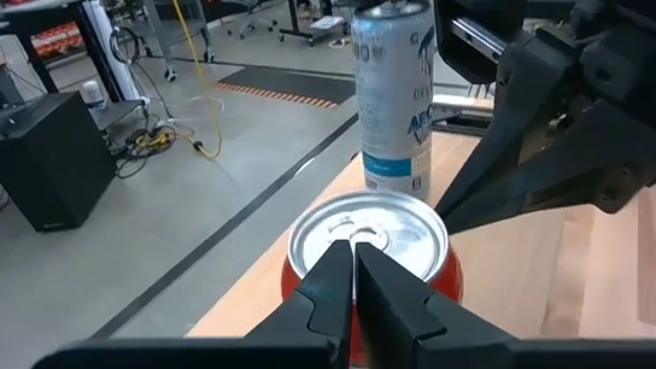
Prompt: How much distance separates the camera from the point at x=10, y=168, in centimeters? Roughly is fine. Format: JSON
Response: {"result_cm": 179}

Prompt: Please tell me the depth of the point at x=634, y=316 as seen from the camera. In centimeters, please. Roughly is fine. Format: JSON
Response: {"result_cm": 38}

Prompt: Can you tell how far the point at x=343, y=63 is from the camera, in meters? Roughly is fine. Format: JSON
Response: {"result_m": 3.59}

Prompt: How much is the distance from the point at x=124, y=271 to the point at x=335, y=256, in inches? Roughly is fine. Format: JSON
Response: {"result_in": 76}

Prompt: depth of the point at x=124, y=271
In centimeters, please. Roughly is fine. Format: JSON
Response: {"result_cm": 173}

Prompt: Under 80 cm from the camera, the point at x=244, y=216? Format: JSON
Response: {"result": false}

